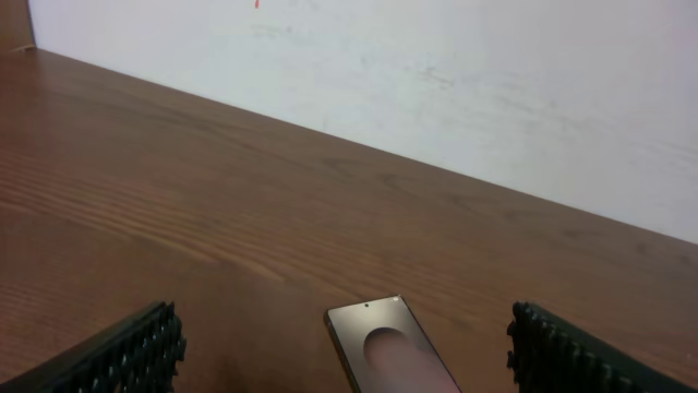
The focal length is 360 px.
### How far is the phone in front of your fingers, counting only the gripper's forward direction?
About 119 mm

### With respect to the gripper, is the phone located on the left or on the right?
Right

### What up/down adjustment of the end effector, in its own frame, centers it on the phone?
153 mm down

